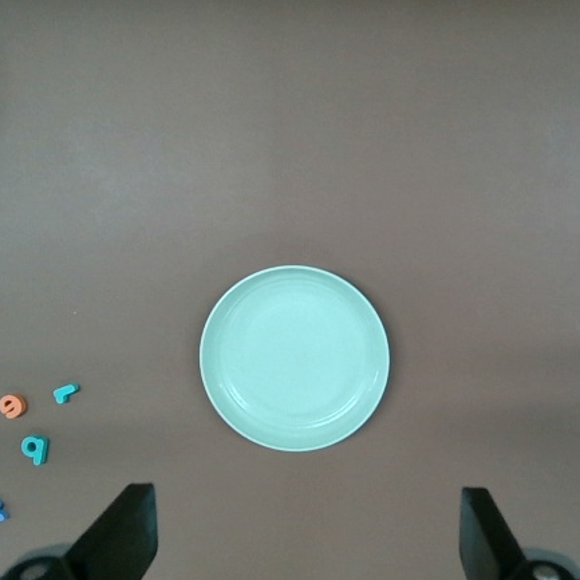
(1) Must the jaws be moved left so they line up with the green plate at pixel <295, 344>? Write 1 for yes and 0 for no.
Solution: 1
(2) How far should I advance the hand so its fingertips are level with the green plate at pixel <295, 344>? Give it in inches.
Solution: 15.5 inches in the pointing direction.
